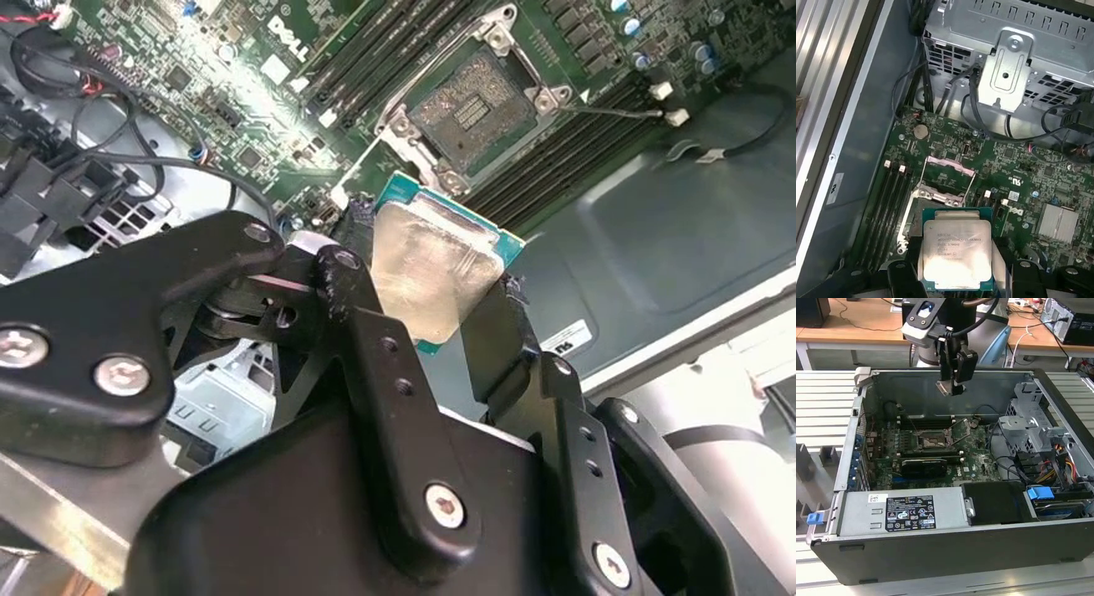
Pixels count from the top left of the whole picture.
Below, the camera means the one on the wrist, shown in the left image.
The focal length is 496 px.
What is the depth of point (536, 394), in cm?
11.0
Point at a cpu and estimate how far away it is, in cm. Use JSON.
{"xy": [434, 281], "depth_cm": 14.8}
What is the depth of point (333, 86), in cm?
28.2
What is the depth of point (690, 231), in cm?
24.5
